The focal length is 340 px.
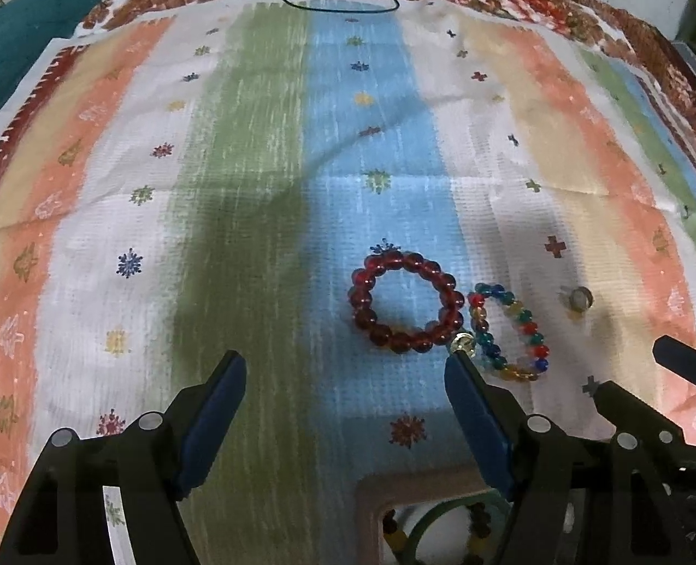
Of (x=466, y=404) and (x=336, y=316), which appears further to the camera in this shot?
(x=336, y=316)

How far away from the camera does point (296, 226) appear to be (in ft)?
0.759

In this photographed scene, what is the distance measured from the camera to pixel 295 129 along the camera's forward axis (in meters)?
0.268

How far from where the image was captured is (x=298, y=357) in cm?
19.6

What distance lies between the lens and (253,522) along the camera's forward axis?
15.0 centimetres

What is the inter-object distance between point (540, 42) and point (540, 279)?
496 mm

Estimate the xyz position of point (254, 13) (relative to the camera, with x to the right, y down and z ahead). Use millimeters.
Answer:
(-137, -394, 362)

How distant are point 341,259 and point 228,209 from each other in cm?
9.2

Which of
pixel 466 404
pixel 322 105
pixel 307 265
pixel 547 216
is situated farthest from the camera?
pixel 322 105

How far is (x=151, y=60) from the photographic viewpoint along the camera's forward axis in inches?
12.22

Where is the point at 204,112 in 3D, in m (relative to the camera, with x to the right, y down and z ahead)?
(-0.138, -0.162, 0.272)

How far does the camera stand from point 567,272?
22.9 centimetres

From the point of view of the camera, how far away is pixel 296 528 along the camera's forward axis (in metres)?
0.152

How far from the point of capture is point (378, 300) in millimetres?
215

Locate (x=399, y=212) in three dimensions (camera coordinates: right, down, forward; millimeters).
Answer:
(37, -51, 240)

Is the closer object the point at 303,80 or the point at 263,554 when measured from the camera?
the point at 263,554

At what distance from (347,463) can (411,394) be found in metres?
0.056

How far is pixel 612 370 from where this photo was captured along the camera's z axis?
0.649 feet

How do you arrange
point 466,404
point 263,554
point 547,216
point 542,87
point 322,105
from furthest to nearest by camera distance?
point 542,87 → point 322,105 → point 547,216 → point 263,554 → point 466,404

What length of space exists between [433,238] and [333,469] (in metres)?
0.167

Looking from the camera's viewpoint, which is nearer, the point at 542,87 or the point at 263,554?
the point at 263,554

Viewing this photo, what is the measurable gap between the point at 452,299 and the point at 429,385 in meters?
0.059

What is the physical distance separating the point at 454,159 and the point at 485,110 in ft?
0.299
